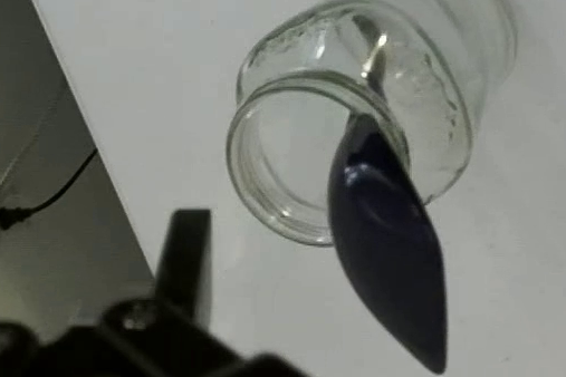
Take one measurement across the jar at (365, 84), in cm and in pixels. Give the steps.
Physical size ~ 7.8 cm
Edge pixels: (308, 10), (446, 190)
Apparent size = sqrt((446 - 308)**2 + (190 - 10)**2) = 227 px
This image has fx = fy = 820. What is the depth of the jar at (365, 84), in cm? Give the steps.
Distance = focal length * physical size / apparent size = 820 * 7.8 / 227 = 28.2 cm
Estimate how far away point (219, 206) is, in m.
0.515
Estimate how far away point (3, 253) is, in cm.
98.2
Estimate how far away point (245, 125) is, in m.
0.271
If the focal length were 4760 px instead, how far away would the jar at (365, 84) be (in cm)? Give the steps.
Distance = focal length * physical size / apparent size = 4760 * 7.8 / 227 = 163.6 cm
